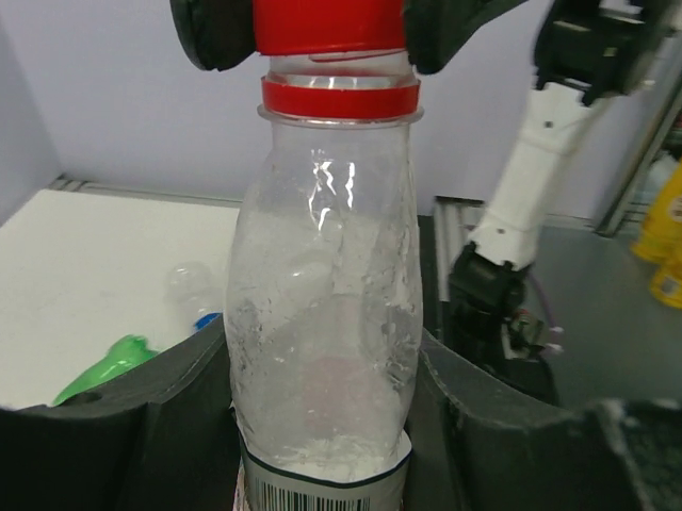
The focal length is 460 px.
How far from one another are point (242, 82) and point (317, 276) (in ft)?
2.458

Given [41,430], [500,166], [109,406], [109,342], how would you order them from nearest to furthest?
[41,430] → [109,406] → [109,342] → [500,166]

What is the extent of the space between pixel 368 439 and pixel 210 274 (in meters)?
0.640

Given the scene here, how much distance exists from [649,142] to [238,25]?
31.84 inches

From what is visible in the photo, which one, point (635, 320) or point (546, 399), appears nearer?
point (546, 399)

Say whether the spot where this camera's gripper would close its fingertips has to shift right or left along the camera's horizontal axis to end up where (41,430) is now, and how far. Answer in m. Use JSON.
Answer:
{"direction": "left", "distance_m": 0.022}

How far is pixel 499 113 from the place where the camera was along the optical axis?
2.439 feet

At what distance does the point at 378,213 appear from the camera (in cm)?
8.5

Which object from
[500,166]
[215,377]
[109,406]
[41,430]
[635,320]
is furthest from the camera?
[500,166]

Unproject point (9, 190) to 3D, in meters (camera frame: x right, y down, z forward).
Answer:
(-0.574, -0.113, 0.785)

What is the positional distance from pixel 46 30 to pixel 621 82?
826 mm

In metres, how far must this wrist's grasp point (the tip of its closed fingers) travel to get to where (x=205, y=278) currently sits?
0.573

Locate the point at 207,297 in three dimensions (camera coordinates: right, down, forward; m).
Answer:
(-0.193, 0.061, 0.661)

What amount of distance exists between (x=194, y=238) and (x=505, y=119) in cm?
54.5

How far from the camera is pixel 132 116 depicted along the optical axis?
32.42 inches

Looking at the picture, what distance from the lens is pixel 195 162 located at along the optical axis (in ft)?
2.854

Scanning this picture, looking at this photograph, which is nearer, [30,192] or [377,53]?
[377,53]

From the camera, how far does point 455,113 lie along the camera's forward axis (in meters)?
0.752

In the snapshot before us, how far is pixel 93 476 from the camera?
0.054 meters

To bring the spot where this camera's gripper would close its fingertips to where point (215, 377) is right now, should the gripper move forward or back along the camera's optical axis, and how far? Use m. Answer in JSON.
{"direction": "back", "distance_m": 0.050}

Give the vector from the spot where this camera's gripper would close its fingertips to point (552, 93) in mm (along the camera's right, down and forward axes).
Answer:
(202, -169, 279)

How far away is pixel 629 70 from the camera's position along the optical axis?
38.6 centimetres

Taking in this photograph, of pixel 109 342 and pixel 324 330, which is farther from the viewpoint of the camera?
pixel 109 342

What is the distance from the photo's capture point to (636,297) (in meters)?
0.700

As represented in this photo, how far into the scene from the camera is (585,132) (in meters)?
0.433

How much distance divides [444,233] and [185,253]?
43.4 centimetres

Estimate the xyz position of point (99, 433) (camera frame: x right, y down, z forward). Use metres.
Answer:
(-0.028, 0.020, 0.052)
